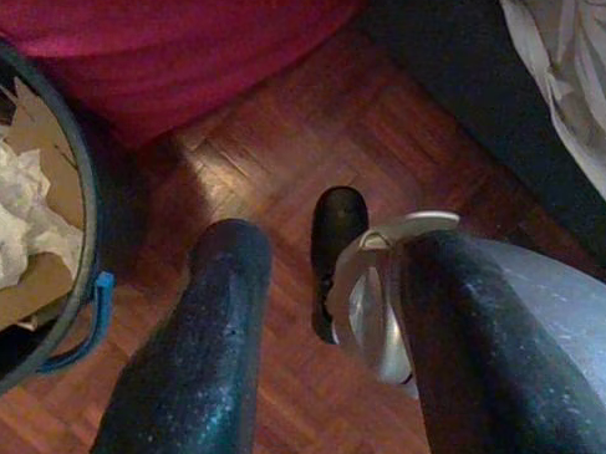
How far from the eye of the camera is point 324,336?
619 mm

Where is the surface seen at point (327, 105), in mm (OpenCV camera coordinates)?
(30, -151, 617)

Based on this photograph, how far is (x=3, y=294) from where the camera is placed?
469 mm

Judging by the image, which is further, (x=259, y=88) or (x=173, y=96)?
(x=259, y=88)

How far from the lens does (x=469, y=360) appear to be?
0.066m

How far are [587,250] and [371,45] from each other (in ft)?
1.229

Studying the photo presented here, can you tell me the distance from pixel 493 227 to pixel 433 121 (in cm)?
15.6

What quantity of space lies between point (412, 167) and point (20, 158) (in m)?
0.442

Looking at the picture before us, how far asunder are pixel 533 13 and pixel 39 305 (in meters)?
0.502

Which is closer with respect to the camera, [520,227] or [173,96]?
[173,96]

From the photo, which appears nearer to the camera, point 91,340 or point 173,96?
point 91,340

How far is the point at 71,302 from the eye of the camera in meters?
0.369

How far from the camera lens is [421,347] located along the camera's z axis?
0.294 ft

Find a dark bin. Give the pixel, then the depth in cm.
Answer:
(85, 177), 34.5 cm

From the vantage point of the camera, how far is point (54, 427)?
0.651 metres

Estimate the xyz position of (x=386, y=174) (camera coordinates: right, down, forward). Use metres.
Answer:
(0.104, -0.066, 0.627)

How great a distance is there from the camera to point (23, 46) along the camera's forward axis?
13.66 inches

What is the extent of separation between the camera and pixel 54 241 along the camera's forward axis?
487mm
